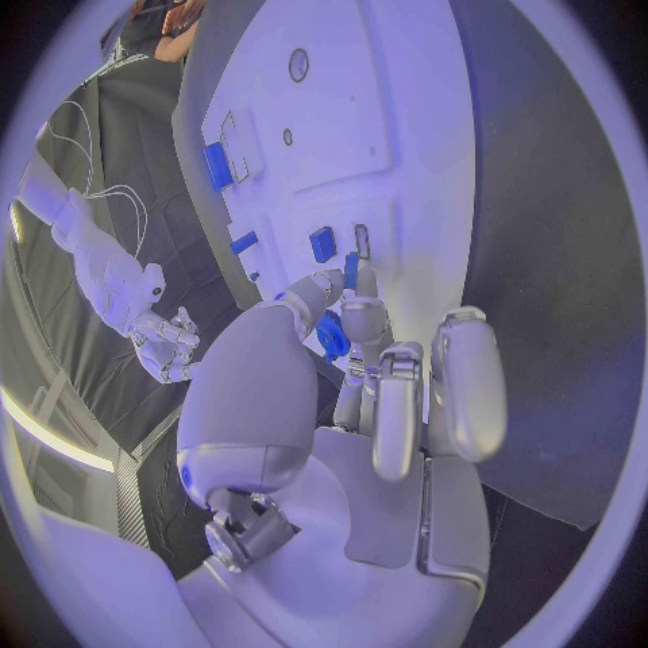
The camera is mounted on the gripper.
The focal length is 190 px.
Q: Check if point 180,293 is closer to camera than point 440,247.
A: no
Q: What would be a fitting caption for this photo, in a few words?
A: Robot hand working at a pale board
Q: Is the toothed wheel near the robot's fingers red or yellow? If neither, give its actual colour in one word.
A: Blue
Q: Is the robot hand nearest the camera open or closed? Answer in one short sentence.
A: Its thumb and a finger are closed in a pinch.
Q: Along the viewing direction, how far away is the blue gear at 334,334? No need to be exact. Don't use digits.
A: twenty-one centimetres
